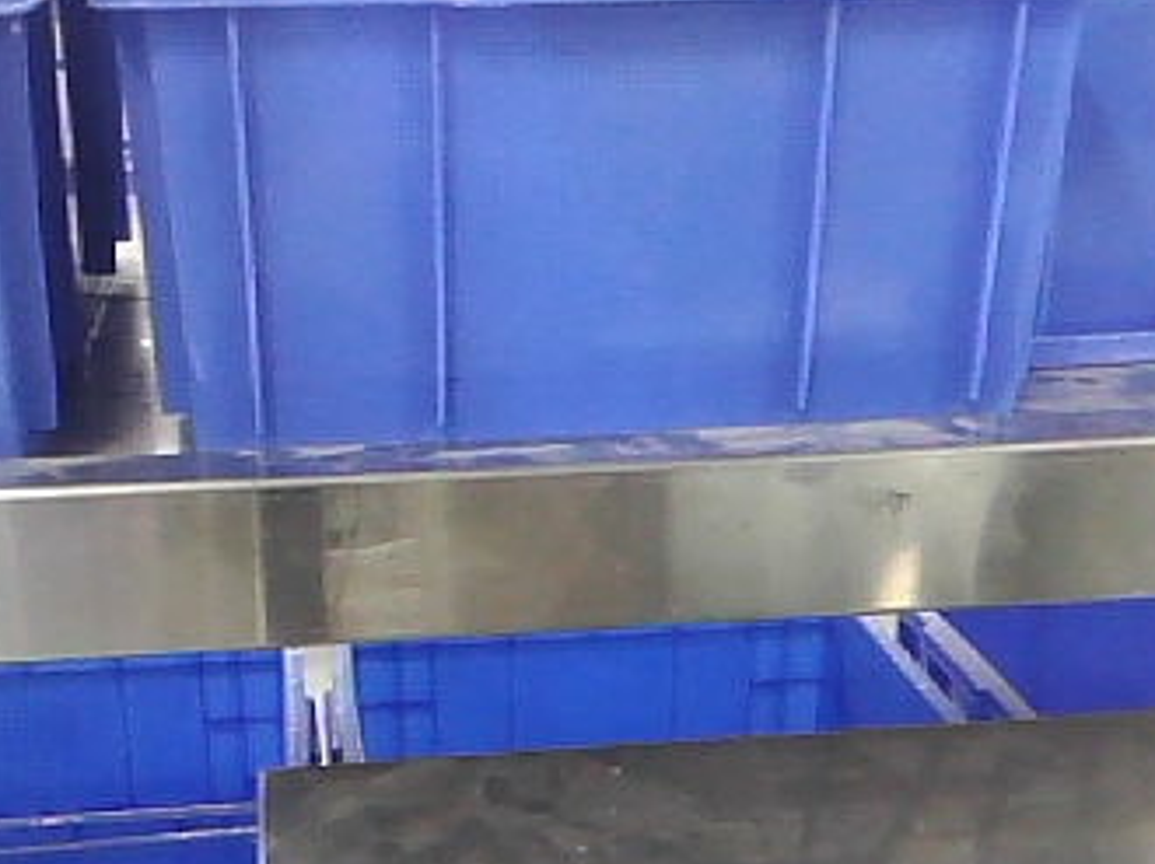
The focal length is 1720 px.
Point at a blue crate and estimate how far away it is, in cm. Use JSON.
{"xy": [470, 194], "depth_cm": 61.0}
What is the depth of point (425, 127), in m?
0.597
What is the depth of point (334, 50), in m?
0.579
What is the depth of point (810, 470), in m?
0.572
